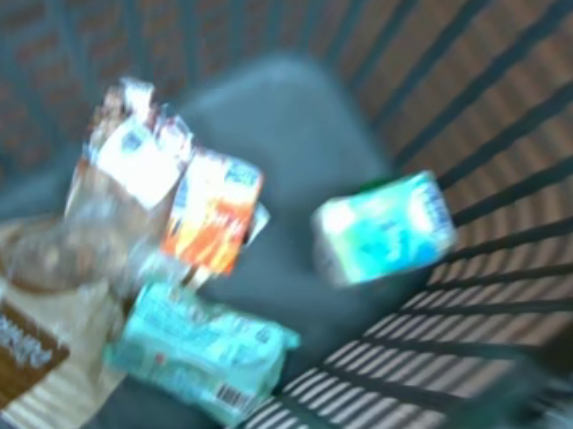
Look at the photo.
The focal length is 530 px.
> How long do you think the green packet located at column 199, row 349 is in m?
Approximately 0.107 m.
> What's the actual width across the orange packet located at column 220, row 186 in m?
0.052 m
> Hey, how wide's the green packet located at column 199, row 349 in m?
Roughly 0.065 m.
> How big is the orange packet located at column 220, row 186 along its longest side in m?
around 0.076 m
